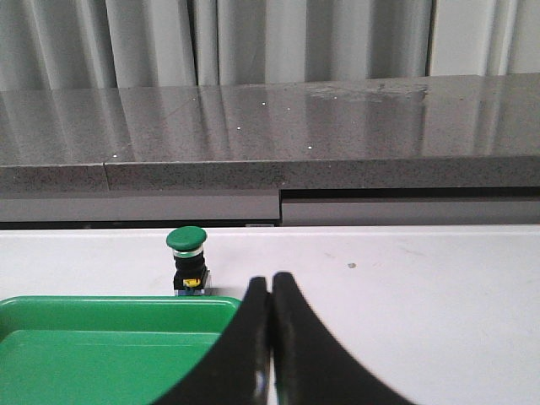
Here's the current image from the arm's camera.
<question>how much to move the arm left or right and up or down so it lines up with the green tray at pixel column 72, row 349
Reply in plain English.</question>
<answer>178 mm to the left and 190 mm down to line up with the green tray.</answer>
<question>right shift needed to reach the green button? (yes/no)</question>
<answer>no</answer>
<question>How far does the hand need to go straight ahead to be even with the green tray? Tell me briefly.</question>
<answer>201 mm more.</answer>
